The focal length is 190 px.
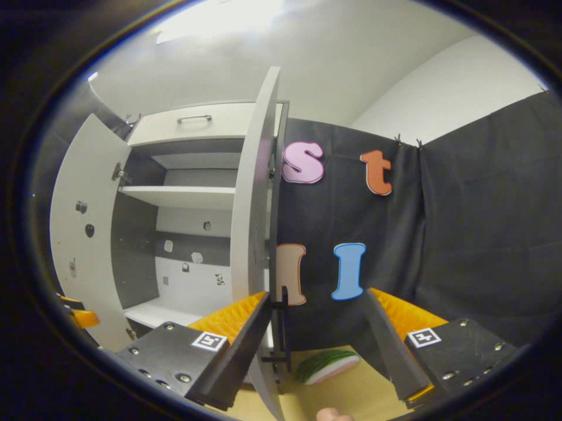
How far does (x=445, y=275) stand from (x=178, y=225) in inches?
47.83

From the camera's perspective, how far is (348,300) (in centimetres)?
75.7

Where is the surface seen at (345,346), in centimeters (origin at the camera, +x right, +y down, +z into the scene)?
(31.2, 85.7, 73.7)

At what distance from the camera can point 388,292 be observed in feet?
2.437

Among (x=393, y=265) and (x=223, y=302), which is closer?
(x=223, y=302)

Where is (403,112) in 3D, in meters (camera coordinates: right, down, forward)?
(1.018, -1.004, 1.177)

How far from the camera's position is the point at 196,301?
648mm

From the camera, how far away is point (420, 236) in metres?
0.772

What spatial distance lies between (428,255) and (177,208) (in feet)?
3.970

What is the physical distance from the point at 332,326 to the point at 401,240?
2.007ft

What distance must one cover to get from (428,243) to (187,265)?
114.7 centimetres

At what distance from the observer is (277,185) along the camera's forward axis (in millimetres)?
416

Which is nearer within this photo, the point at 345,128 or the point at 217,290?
the point at 217,290

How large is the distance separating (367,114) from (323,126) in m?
1.434

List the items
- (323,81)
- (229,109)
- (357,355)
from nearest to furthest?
1. (229,109)
2. (357,355)
3. (323,81)

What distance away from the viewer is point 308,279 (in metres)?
0.764

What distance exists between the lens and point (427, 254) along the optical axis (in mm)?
728

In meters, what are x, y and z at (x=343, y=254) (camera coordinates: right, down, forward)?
(0.275, 0.222, 0.778)

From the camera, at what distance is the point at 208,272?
68.2cm

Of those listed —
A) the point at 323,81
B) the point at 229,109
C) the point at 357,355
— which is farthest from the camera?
the point at 323,81

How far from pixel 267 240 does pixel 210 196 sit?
7.58 inches

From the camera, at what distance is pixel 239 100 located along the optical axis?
18.99 inches
